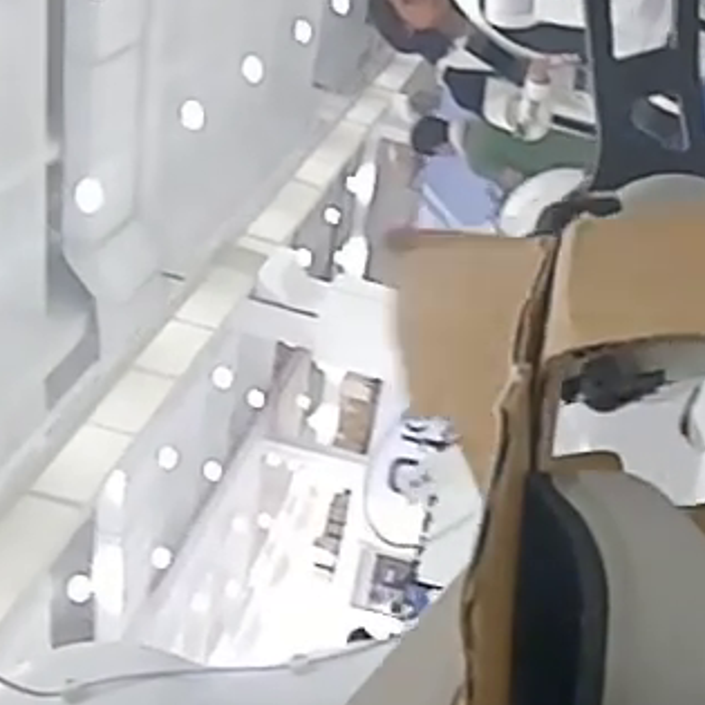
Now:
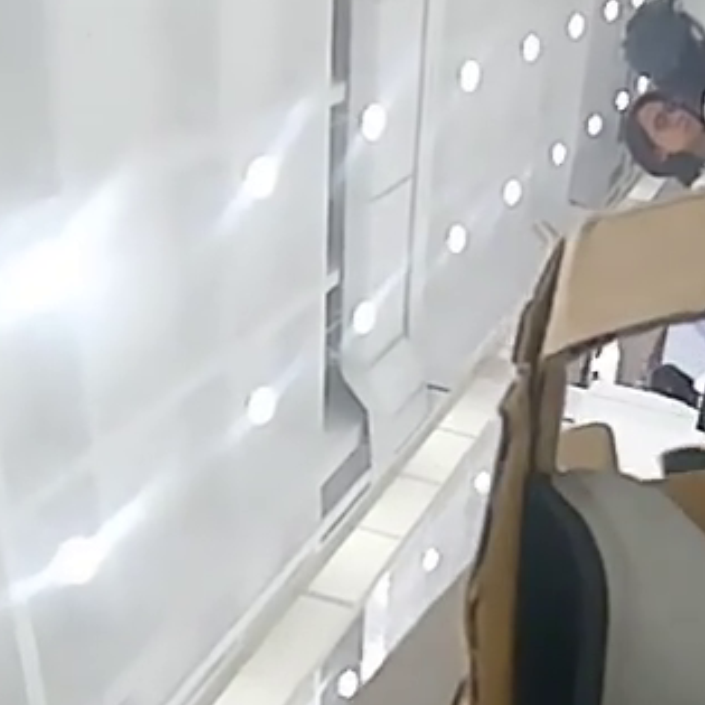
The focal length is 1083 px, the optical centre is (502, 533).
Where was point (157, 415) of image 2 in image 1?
out of view
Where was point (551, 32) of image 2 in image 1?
out of view
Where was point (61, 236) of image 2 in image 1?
out of view
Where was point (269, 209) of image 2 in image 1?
out of view
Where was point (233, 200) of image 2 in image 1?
out of view
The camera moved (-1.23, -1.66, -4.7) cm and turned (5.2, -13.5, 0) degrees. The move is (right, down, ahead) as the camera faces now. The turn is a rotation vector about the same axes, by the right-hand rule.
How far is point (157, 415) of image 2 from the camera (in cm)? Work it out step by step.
Match in image 1: out of view, so can't triangulate
Depth ≈ 485.4 cm
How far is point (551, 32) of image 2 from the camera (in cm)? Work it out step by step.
Match in image 1: out of view, so can't triangulate
Depth ≈ 705.7 cm
